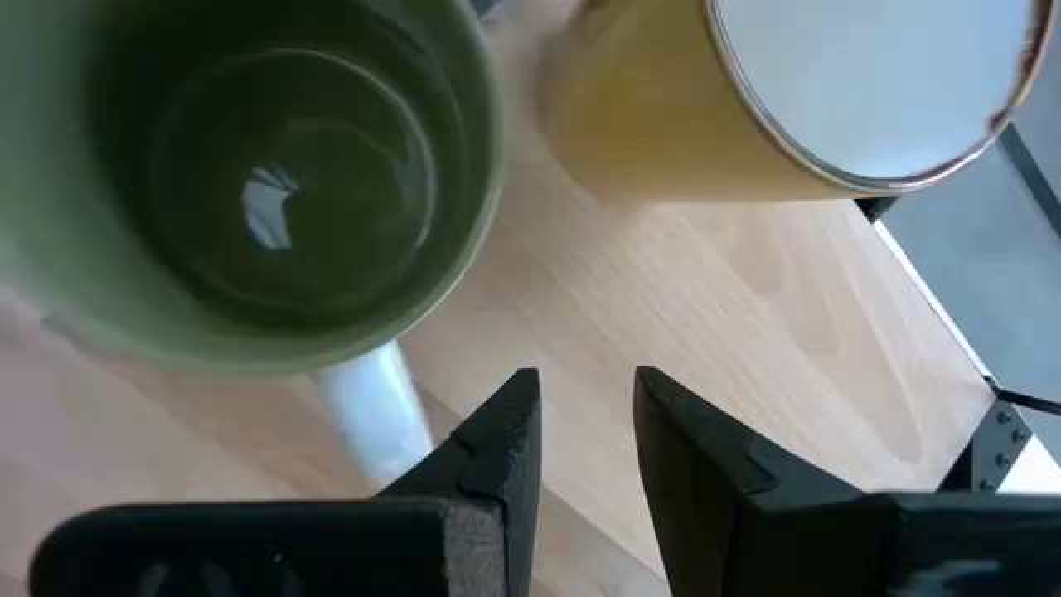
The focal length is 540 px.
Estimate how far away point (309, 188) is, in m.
0.18
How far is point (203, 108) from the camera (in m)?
0.17
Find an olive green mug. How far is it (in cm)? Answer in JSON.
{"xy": [249, 166], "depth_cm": 17.8}
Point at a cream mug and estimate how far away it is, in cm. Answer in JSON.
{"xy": [796, 83], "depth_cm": 10.1}
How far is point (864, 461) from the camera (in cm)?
27.5
